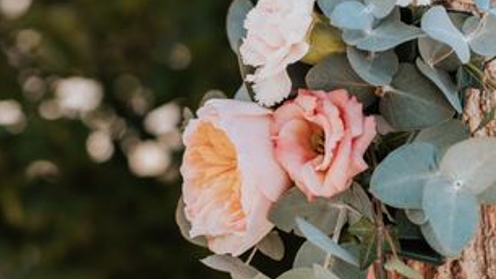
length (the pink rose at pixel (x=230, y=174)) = 78 millimeters
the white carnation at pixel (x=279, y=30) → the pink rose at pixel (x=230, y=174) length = 79 millimeters
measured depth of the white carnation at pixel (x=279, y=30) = 914 millimeters
